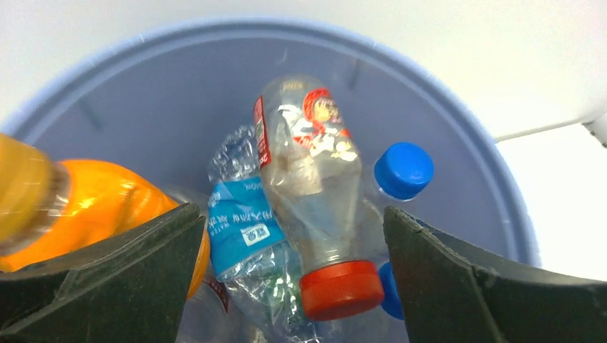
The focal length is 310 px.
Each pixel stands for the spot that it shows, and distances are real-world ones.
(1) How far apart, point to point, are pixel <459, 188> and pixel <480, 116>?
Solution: 34.6 centimeters.
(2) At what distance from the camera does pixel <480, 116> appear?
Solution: 44.8 centimeters.
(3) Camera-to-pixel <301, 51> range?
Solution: 20.0 centimeters.
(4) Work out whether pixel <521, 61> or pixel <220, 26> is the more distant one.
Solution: Pixel <521, 61>.
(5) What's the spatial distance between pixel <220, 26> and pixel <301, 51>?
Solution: 5.2 centimeters.
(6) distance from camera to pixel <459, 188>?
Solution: 16.5 centimeters.
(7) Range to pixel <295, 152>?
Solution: 17.8 centimeters.
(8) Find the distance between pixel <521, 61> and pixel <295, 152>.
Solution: 34.3 centimeters.
